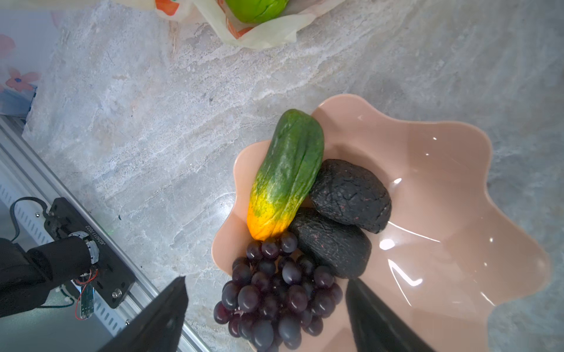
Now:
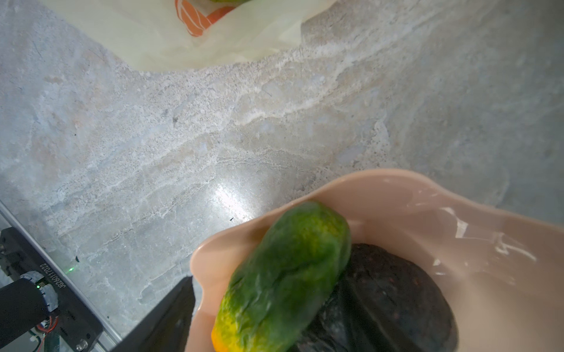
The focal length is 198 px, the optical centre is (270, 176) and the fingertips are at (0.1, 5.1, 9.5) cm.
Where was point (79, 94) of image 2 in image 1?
[139, 86]
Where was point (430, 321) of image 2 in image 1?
[374, 198]
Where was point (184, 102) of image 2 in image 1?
[218, 87]
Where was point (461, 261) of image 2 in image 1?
[395, 167]
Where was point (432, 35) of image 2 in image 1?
[370, 40]
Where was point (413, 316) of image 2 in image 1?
[365, 197]
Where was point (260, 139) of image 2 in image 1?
[270, 108]
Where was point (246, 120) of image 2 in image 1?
[261, 96]
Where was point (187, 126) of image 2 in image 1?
[219, 103]
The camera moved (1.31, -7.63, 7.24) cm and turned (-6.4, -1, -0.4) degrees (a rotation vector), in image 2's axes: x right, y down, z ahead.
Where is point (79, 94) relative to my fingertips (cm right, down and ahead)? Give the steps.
Match in image 1: (139, 86)
Lens distortion: small
Without the rotation = (139, 86) rotated by (6.4, 1, 0.4) degrees = (137, 58)
Disparity in x = 137 - 79 = 58 px
Pixels from centre = 137 - 270 = -133 px
Depth = (focal length * move right - pixels from centre * move ahead) / disparity = (198 * 1.31 - (-133) * 7.24) / 58 = (259.38 - (-962.92)) / 58 = 1222.3 / 58 = 21.1 cm
Right of the camera ~ -20.4 cm
Down from the camera ~ -8.2 cm
Offset = (right, down, depth) - fingertips = (-20.4, -8.2, 21.1) - (0.1, 5.1, 9.5) = (-20.5, -13.3, 11.6) cm
Is that point where the fingertips would close? no
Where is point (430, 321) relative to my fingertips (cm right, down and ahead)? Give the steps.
Match in image 1: (374, 198)
Lens distortion: small
Without the rotation = (374, 198) rotated by (6.4, 1, 0.4) degrees = (378, 177)
Disparity in y = 177 - 321 = -144 px
Pixels from centre = 177 - 176 = 1 px
Depth = (focal length * move down - pixels from centre * move ahead) / disparity = (198 * (-7.63) - 1 * 7.24) / (-144) = (-1510.74 - 7.24) / (-144) = -1517.98 / (-144) = 10.5 cm
Right of the camera ~ 8.5 cm
Down from the camera ~ 7.2 cm
Offset = (right, down, depth) - fingertips = (8.5, 7.2, 10.5) - (0.1, 5.1, 9.5) = (8.4, 2.1, 1.0) cm
Is that point where the fingertips would close? no
